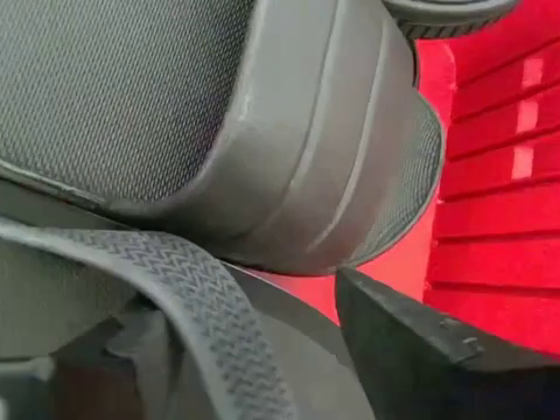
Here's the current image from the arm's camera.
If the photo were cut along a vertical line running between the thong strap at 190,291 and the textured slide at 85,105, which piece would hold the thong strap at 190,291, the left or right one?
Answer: right
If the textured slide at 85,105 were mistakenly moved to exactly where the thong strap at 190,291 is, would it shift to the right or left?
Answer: right
